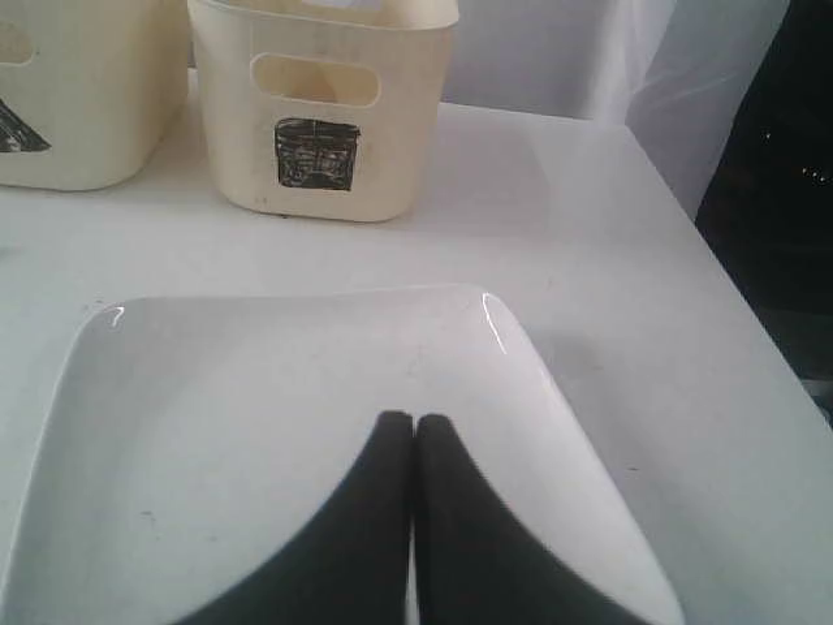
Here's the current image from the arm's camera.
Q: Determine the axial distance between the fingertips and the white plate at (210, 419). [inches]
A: 7.3 inches
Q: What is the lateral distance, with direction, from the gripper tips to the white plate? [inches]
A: 4.0 inches left
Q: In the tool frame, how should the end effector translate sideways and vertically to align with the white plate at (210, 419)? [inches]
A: 4.0 inches left / 4.2 inches down
